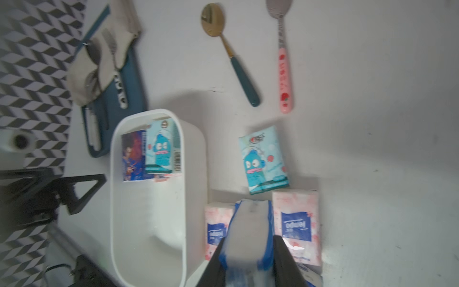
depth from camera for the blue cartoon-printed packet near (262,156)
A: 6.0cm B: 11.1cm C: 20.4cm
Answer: C
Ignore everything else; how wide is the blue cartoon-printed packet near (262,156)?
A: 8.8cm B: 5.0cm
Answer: B
